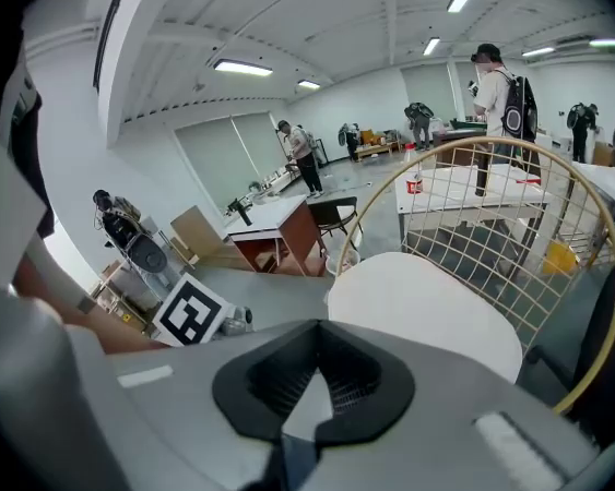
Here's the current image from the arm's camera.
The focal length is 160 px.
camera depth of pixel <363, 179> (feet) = 9.4
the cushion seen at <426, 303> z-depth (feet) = 0.9
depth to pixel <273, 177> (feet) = 14.6
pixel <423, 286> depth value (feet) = 1.0
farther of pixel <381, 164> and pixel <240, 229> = pixel <381, 164>
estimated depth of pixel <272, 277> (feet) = 4.1
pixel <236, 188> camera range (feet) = 11.3
